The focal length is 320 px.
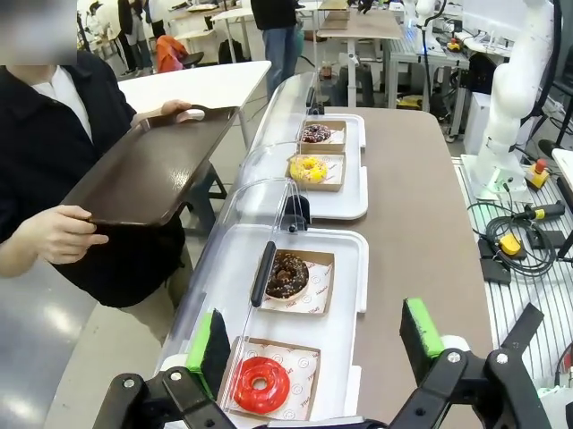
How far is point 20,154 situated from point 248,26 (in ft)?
12.07

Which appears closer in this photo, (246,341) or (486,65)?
(246,341)

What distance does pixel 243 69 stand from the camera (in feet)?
4.85

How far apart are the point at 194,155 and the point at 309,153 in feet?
1.21

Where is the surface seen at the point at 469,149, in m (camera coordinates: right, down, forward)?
(1.310, -0.490, 2.017)

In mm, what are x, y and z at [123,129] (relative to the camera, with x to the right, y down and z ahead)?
(-376, -208, 670)

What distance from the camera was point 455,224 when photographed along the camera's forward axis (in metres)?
0.67

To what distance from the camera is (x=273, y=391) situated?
43.7 centimetres

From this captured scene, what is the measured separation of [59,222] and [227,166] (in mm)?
1964

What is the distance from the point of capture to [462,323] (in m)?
0.51

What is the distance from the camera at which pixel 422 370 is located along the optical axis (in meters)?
0.10

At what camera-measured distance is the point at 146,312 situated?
92.6 centimetres

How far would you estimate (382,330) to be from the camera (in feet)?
1.72

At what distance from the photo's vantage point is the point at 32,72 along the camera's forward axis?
42.3 cm

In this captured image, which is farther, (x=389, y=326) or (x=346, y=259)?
(x=346, y=259)

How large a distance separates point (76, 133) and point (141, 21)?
471.7cm

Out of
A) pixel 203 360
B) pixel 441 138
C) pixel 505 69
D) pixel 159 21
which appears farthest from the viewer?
pixel 159 21

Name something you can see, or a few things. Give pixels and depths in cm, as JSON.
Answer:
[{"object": "paper liners", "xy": [309, 303], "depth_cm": 56.9}]
